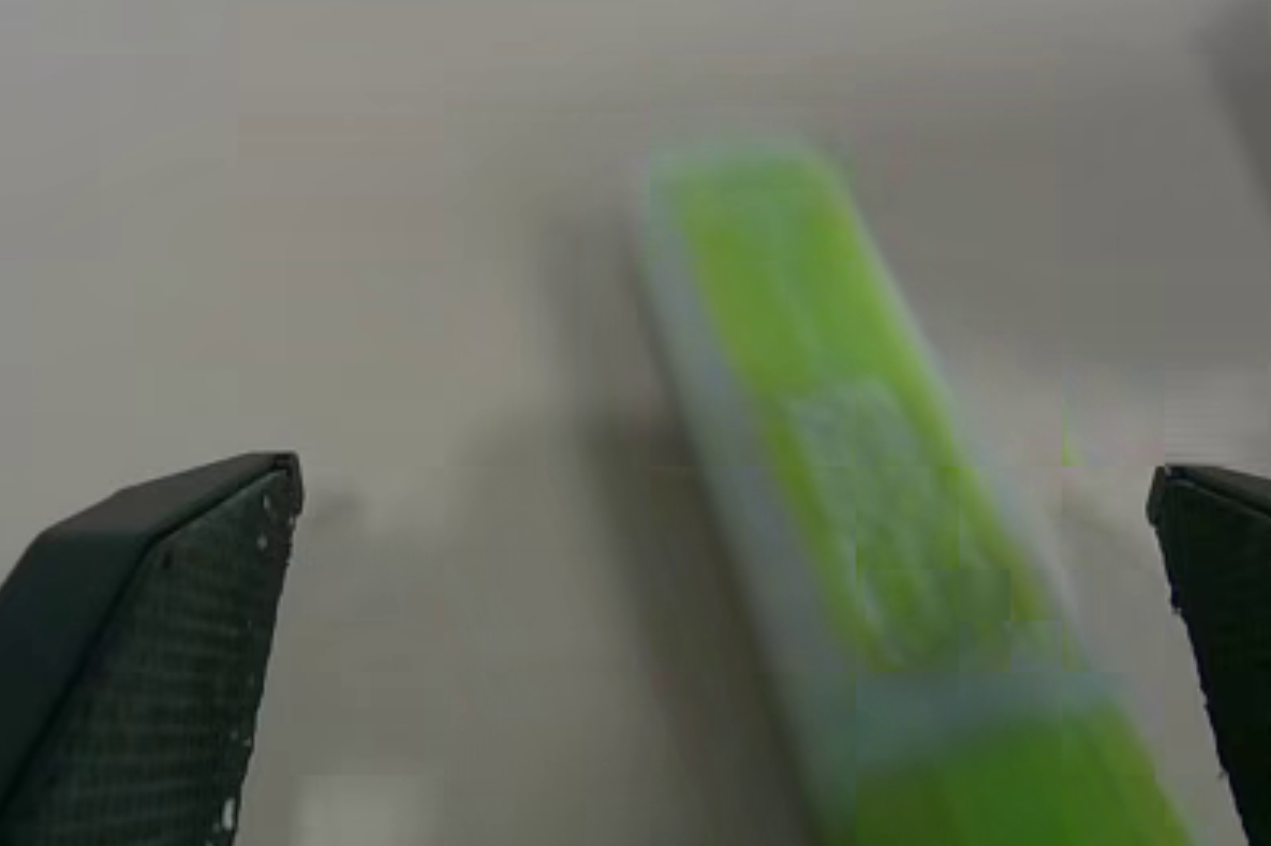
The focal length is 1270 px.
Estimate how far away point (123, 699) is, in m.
0.069
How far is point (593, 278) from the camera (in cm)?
14.8
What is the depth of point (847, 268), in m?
0.134
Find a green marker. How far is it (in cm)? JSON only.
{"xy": [909, 706], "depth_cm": 10.1}
